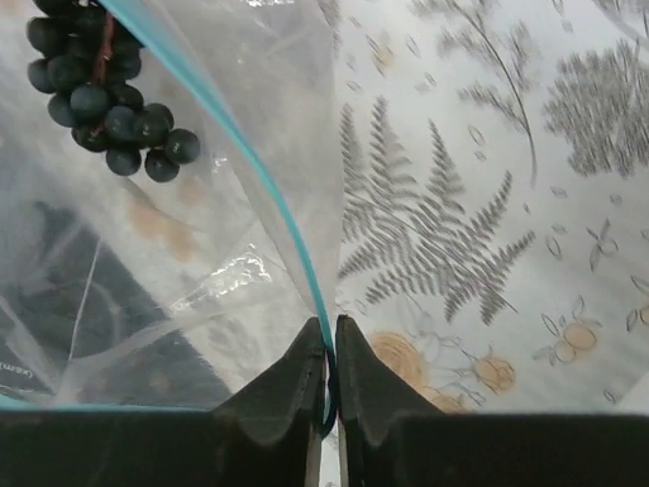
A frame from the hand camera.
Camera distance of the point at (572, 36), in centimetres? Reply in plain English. From where the picture was taken, the point at (572, 36) is about 19 centimetres away.
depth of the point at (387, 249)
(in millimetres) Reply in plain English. Looking through the camera, the point at (387, 249) is about 258 millimetres away.
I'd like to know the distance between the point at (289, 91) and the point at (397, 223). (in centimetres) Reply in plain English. The distance of the point at (289, 91) from the point at (397, 223) is about 9 centimetres.
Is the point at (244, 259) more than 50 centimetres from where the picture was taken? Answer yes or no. No.
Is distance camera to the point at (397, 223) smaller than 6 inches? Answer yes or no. No.
